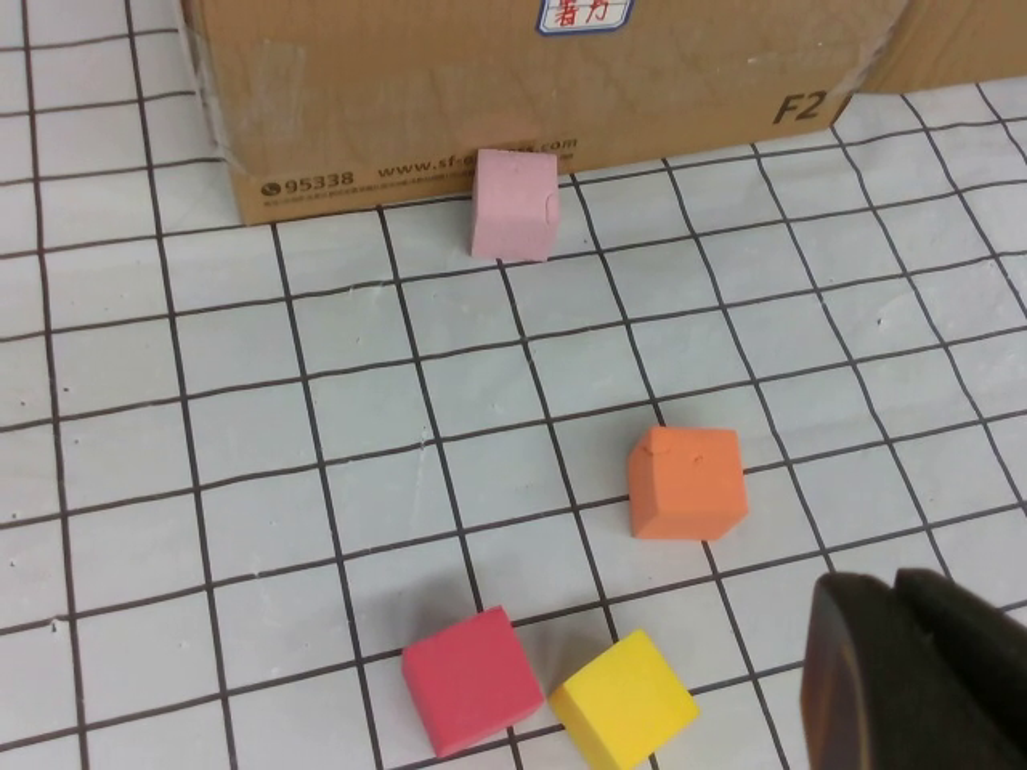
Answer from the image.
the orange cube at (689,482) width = 4.8 cm
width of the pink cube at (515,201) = 3.8 cm
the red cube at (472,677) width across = 4.1 cm
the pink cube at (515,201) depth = 42.2 cm
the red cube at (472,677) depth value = 33.1 cm
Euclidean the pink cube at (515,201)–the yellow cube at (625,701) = 21.2 cm
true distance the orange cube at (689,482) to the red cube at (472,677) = 11.0 cm
